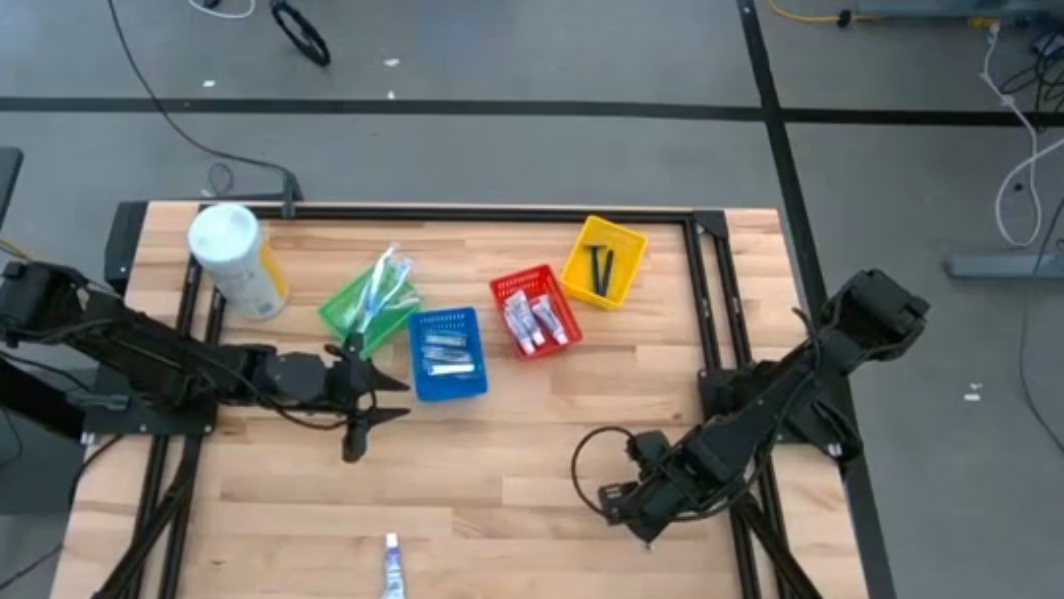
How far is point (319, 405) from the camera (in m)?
0.853
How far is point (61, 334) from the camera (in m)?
0.694
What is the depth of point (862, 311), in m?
0.685
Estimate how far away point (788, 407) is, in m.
0.691
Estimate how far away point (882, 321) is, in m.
0.675
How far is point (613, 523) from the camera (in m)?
0.868
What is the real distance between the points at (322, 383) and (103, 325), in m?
0.279
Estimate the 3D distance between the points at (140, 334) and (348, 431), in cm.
28.7
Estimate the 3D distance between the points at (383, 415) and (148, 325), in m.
0.329
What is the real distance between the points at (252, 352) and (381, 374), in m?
0.185
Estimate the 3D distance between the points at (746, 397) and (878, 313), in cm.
26.7
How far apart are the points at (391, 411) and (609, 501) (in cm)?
33.2
